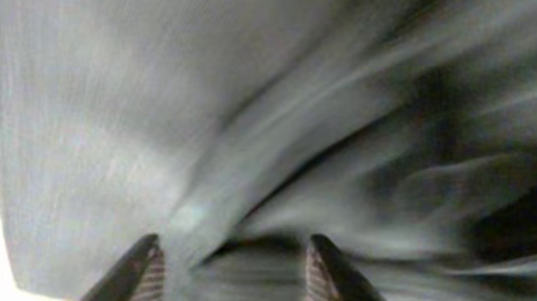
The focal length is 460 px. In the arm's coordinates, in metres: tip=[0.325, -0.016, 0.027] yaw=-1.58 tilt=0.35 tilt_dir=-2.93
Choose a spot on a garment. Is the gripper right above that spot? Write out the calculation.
Garment: at (232, 71)
Going straight down, the gripper lands at: (224, 121)
Error right in the picture ≈ 0.002 m
Error up in the picture ≈ 0.018 m
Picture right, in the arm's axes = (cos(yaw), sin(yaw)) = (cos(-1.58), sin(-1.58)) = (-0.009, -1.000)
Picture up, in the arm's axes = (-sin(yaw), cos(yaw)) = (1.000, -0.009)
Move = error right × picture right + error up × picture up = 0.002 × (-0.009, -1.000) + 0.018 × (1.000, -0.009) = (0.018, -0.002) m
Target = tip + move = (0.325, -0.016) + (0.018, -0.002) = (0.343, -0.018) m
Length of the move = √(0.018² + (-0.002)²) = 0.018 m
Lined up (within 0.02 m)? 0.018 < 0.02, so yes
